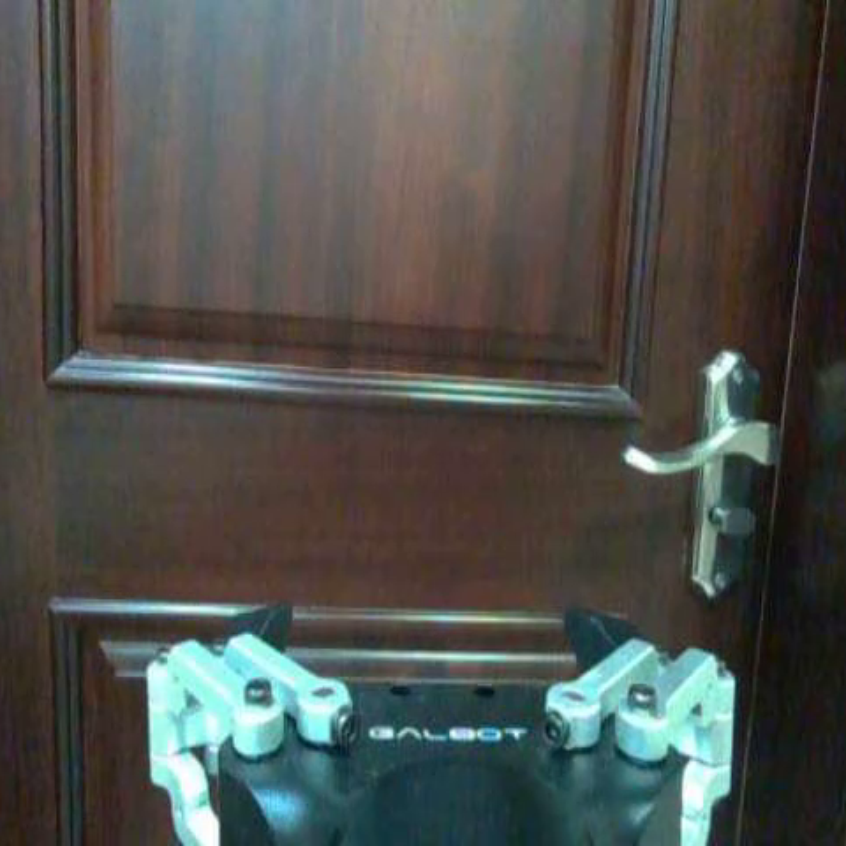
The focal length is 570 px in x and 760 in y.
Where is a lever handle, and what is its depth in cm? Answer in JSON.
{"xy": [755, 439], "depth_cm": 40.1}
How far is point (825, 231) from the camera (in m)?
0.394
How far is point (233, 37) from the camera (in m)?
0.361
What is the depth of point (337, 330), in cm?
39.3
